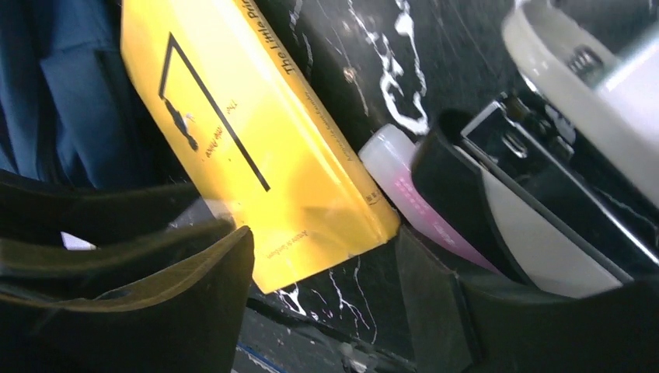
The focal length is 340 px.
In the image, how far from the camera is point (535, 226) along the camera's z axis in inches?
3.70

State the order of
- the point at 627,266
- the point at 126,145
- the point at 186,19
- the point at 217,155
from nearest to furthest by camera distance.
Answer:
1. the point at 627,266
2. the point at 186,19
3. the point at 217,155
4. the point at 126,145

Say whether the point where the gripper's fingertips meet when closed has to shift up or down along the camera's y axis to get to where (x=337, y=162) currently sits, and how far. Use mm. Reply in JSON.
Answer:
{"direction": "up", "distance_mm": 30}

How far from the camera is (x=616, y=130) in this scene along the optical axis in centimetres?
7.2

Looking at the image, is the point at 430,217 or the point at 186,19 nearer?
the point at 430,217

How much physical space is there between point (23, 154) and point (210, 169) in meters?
0.163

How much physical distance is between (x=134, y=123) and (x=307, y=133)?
20.2 centimetres

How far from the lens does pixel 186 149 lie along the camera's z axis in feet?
0.766

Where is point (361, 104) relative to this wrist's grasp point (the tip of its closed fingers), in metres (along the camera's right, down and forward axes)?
(0.022, -0.056, 0.002)

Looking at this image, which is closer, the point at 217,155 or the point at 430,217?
the point at 430,217

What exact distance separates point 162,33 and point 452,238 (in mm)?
194

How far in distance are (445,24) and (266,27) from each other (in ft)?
0.258

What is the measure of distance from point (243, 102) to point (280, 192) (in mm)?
48

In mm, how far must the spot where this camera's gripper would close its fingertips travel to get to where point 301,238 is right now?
36

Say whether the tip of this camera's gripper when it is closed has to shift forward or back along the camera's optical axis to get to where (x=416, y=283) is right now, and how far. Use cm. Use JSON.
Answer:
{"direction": "back", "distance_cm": 3.4}

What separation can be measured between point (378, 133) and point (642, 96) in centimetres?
8.7

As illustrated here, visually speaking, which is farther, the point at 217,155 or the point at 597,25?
the point at 217,155

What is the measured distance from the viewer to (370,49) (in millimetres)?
138

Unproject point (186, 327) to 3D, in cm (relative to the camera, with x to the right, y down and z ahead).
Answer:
(-3.3, 3.2, 7.8)

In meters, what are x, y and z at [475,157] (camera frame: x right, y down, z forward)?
(0.043, -0.010, 0.099)

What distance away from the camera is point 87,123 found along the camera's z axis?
250mm

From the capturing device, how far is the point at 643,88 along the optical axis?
0.066 m

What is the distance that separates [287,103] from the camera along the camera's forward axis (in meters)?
0.146

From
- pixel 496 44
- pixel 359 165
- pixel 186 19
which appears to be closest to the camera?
pixel 496 44

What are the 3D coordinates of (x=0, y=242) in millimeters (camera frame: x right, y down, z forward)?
(-147, 24, 149)

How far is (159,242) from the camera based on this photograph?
0.646 feet

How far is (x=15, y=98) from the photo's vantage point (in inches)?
9.63
